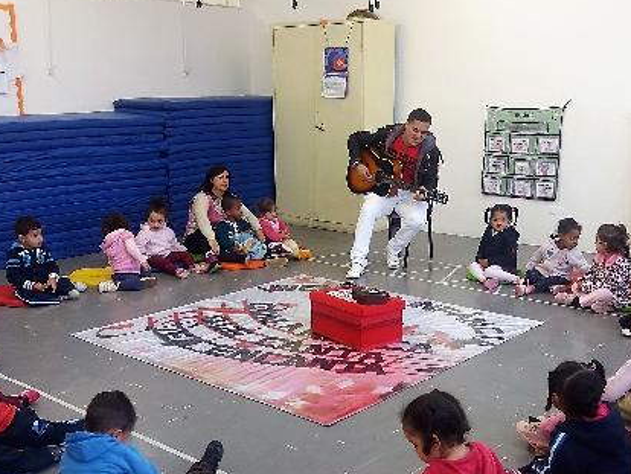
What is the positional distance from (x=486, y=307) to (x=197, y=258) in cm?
287

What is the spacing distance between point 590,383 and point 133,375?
279cm

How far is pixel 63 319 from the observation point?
579 centimetres

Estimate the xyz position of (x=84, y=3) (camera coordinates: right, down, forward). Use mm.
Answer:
(-2414, -2435, 8536)

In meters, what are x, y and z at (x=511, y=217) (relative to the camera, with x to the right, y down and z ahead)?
(1.74, -0.18, 7.05)

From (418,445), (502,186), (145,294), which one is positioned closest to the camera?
(418,445)

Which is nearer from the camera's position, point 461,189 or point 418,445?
point 418,445

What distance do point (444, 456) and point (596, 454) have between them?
0.69 metres

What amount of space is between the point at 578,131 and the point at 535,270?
1950 mm

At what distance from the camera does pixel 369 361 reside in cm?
484

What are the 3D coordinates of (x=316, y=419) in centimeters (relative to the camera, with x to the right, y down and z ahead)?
(0, 93, 401)

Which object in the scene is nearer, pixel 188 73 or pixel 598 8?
pixel 598 8

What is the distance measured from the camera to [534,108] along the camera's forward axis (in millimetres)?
8057

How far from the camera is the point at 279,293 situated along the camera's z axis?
6.45m

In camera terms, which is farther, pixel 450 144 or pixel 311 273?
pixel 450 144

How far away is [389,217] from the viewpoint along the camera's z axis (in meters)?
7.59

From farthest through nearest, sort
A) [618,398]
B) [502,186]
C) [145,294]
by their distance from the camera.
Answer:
[502,186]
[145,294]
[618,398]

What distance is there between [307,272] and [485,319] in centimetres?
199

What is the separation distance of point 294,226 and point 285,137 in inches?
41.2

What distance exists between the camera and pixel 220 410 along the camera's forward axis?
4.15 meters

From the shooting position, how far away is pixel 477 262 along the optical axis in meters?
6.85

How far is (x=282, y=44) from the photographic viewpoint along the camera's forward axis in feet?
30.2

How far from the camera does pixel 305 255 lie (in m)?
7.68
